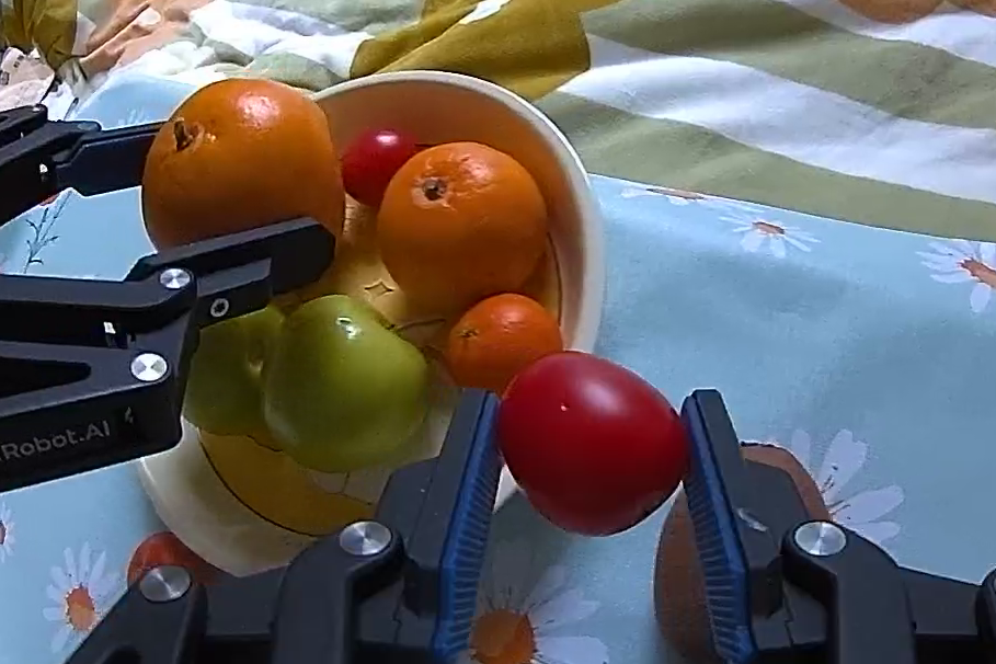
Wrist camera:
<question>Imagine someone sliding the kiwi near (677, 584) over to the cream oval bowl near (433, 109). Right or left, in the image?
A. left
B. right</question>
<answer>A</answer>
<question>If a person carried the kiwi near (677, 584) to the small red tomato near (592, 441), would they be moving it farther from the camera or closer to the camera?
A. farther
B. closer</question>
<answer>B</answer>
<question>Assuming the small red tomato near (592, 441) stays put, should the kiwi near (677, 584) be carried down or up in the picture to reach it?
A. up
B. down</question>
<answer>A</answer>
